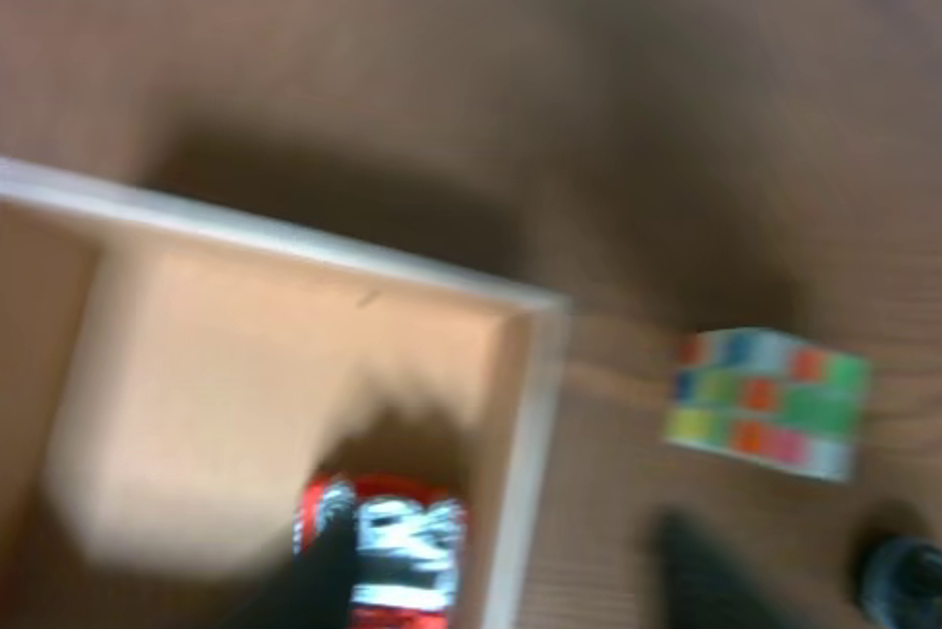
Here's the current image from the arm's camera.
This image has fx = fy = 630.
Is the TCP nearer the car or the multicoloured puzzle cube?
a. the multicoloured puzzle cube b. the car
b. the car
